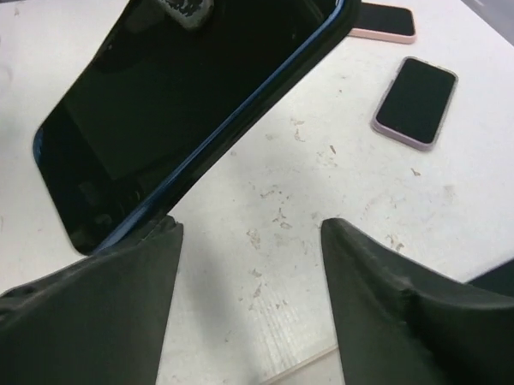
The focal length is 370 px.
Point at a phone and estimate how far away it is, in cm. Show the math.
Pixel: (408, 119)
Endpoints: (387, 90), (445, 114)
Apparent size = √((445 - 387)² + (114 - 90)²) = 63 px
True size ≈ 7.4 cm
Distance from the camera = focal length · true size / apparent size = 370 · 7.4 / 63 = 43.5 cm
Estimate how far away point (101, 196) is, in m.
0.150
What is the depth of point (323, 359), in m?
0.288
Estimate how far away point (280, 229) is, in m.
0.354
